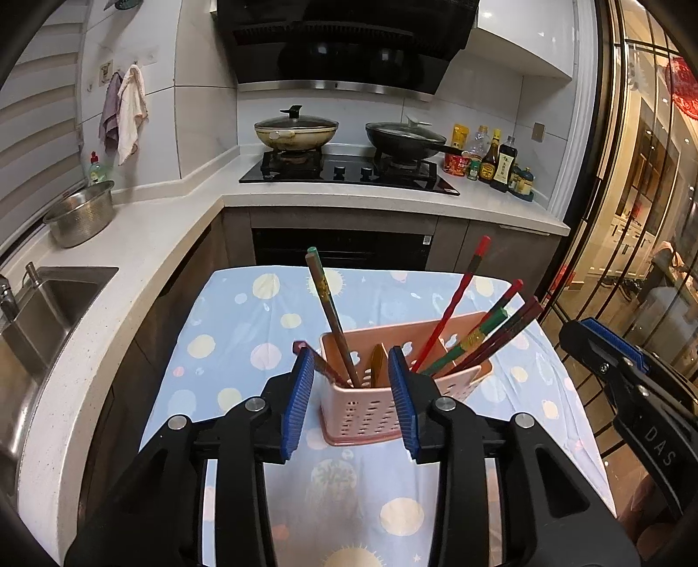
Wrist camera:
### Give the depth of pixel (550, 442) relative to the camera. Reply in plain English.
Roughly 5.0 cm.

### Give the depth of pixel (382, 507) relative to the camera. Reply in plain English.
Roughly 21.8 cm.

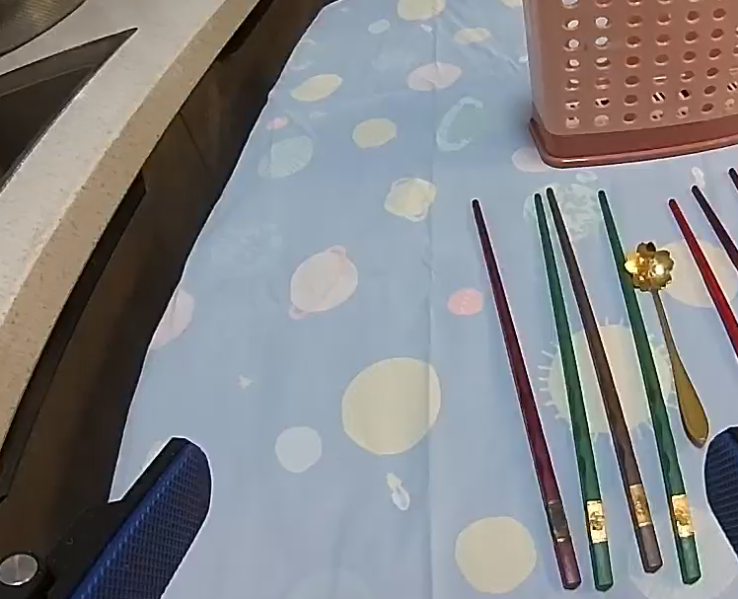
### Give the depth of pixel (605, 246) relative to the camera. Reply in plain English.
Roughly 33.1 cm.

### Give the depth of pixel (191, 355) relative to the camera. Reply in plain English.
Roughly 35.8 cm.

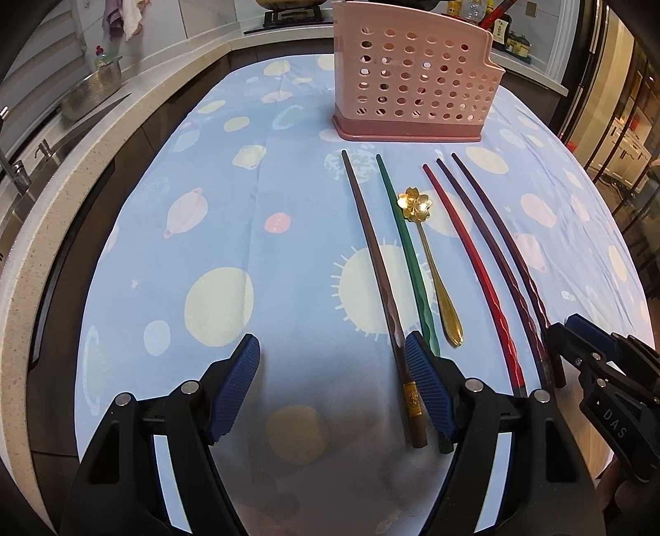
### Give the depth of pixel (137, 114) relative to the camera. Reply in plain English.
Roughly 26.2 cm.

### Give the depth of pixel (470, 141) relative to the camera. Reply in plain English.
Roughly 24.6 cm.

